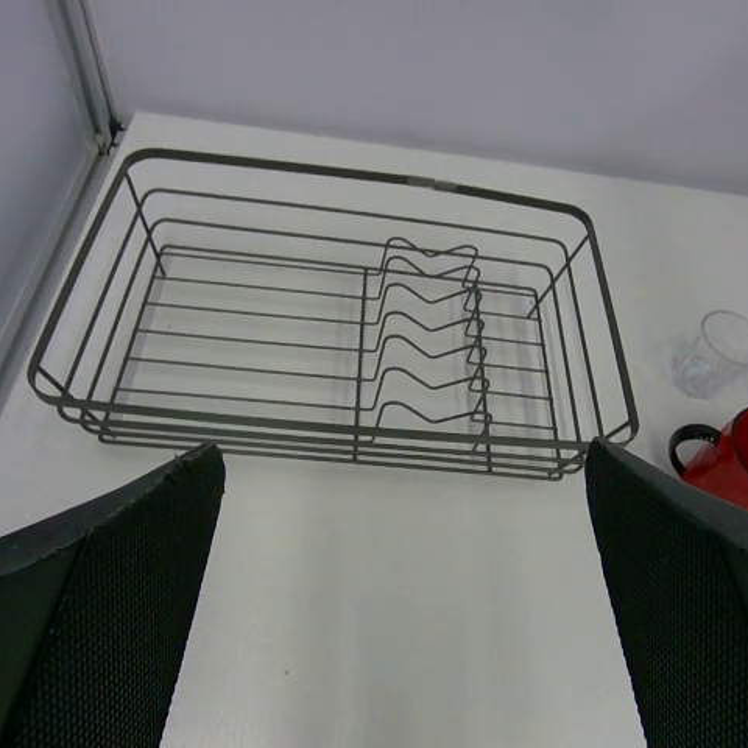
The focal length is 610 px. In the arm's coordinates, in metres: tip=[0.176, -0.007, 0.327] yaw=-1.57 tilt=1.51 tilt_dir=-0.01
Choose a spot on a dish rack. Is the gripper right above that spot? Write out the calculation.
Dish rack: pixel (253, 304)
Where the gripper would land: (330, 685)
Gap right in the picture ≈ -0.094 m
Gap up in the picture ≈ 0.317 m
Picture right, in the arm's axes = (cos(yaw), sin(yaw)) = (cos(-1.57), sin(-1.57)) = (0.001, -1.000)
Picture up, in the arm's axes = (-sin(yaw), cos(yaw)) = (1.000, 0.001)
Move = gap right × picture right + gap up × picture up = -0.094 × (0.001, -1.000) + 0.317 × (1.000, 0.001) = (0.317, 0.094) m
Goal = tip + move = (0.176, -0.007) + (0.317, 0.094) = (0.493, 0.087) m
Length of the move = √(0.317² + 0.094²) = 0.331 m
Lined up (within 0.02 m)? 0.331 ≥ 0.02, so no
